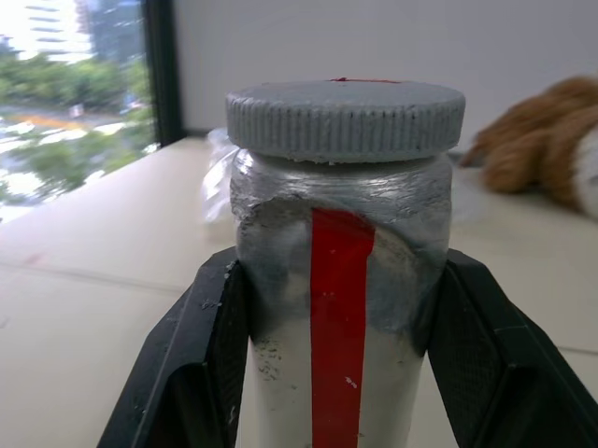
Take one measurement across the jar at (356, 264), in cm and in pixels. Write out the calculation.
Physical size ≈ 4.1 cm
Endpoints: (241, 264), (444, 264)
Size in the image = 444 - 241 = 203 px
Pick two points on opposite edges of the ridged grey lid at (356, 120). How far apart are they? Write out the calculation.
Physical size ≈ 4.3 cm
Endpoints: (227, 120), (462, 120)
Size in the image = 462 - 227 = 235 px
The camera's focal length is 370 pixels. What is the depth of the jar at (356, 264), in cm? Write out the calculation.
Distance = focal length × physical size / size in the image = 370 × 4.1 / 203 = 7.5 cm
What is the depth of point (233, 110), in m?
0.067
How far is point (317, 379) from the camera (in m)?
0.079
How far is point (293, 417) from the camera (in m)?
0.086
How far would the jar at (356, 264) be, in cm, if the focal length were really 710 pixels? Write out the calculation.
Distance = focal length × physical size / size in the image = 710 × 4.1 / 203 = 14.3 cm
